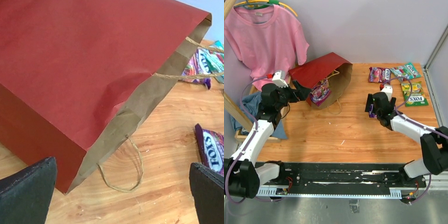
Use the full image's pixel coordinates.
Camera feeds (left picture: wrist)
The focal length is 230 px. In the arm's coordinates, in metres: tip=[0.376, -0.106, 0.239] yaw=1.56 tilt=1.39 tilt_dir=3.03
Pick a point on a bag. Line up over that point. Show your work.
Bag: pixel (49, 63)
Going straight down, the gripper lands at: (47, 213)
Gap right in the picture ≈ -0.054 m
Gap up in the picture ≈ 0.121 m
Picture right, in the arm's axes = (cos(yaw), sin(yaw)) = (cos(1.56), sin(1.56)) = (0.011, 1.000)
Picture up, in the arm's axes = (-sin(yaw), cos(yaw)) = (-1.000, 0.011)
Move = gap right × picture right + gap up × picture up = -0.054 × (0.011, 1.000) + 0.121 × (-1.000, 0.011) = (-0.122, -0.053) m
New position = tip + move = (0.376, -0.106) + (-0.122, -0.053) = (0.254, -0.159) m
Distance to move = √((-0.122)² + (-0.053)²) = 0.133 m
Already lined up (within 0.02 m)? 0.133 ≥ 0.02, so no
